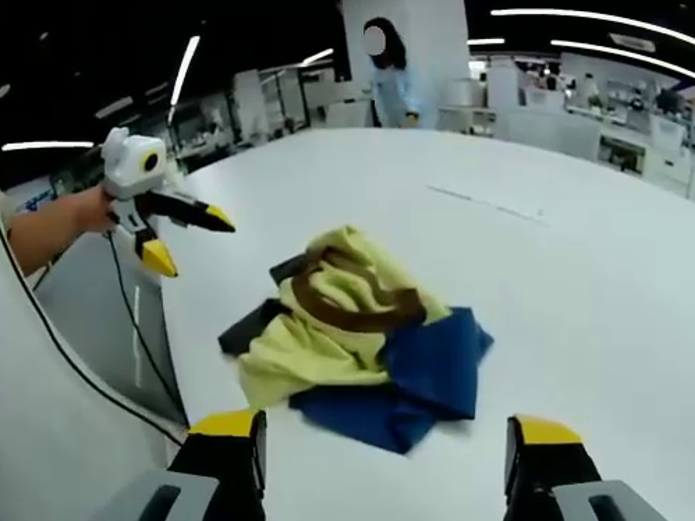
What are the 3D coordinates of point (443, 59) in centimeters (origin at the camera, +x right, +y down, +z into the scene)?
(97.3, -222.3, 255.2)

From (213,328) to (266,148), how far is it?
5.147 feet

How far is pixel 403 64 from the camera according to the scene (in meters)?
2.538

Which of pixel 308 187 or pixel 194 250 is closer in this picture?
pixel 194 250

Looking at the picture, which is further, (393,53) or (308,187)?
(393,53)

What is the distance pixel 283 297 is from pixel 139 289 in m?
0.561

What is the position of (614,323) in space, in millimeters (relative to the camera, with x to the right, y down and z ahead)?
(292, 66, 220)

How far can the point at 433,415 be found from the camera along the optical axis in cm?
19.9

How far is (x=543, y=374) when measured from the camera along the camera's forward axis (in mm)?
205

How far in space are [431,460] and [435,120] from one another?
315.4 centimetres

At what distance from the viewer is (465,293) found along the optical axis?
12.51 inches

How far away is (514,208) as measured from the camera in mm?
477

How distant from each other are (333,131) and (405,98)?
144.2cm

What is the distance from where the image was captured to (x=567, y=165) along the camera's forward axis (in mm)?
680

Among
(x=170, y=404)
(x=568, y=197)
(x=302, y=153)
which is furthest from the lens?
(x=302, y=153)

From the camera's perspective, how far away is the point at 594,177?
1.901ft

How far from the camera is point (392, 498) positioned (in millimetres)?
153

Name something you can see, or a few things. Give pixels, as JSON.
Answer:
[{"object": "black cable", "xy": [56, 341]}]
